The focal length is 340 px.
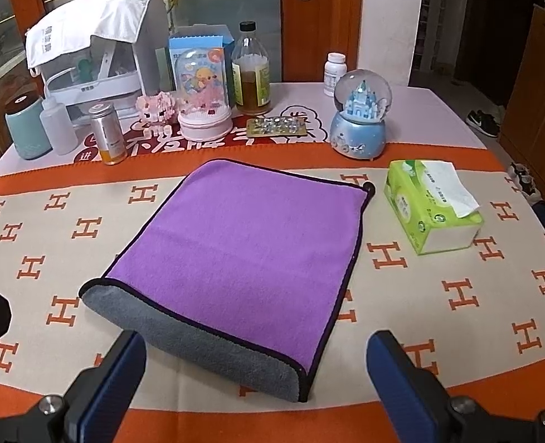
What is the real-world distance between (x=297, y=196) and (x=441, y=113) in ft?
1.627

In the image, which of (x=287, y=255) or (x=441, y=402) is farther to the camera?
(x=287, y=255)

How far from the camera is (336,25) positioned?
0.729m

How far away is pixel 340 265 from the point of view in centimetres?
42.1

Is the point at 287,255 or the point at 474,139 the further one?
the point at 474,139

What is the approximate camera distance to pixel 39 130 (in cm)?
60.1

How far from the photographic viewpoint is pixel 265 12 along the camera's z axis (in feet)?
2.414

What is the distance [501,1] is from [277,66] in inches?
104.19

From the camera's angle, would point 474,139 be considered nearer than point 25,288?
No

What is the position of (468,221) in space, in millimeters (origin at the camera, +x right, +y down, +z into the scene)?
(260, -3, 401)

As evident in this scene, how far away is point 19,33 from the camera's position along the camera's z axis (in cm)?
61.9

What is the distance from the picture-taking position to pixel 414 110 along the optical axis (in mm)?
734

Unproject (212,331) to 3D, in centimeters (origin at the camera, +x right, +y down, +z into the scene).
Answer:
(-6.5, 11.8, 35.3)

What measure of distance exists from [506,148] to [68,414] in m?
2.585

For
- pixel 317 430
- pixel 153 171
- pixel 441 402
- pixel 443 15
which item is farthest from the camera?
pixel 443 15

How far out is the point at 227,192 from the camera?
20.33 inches

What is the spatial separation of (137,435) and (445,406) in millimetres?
318

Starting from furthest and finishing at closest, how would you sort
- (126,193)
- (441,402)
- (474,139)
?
(474,139)
(126,193)
(441,402)

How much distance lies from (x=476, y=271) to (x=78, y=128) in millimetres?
858

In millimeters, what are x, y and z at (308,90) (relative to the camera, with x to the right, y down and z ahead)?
(90, -320, 792)

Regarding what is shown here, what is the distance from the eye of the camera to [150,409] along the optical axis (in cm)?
29.8

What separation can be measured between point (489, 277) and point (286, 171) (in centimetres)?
36.0

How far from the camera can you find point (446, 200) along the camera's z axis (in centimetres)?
41.8
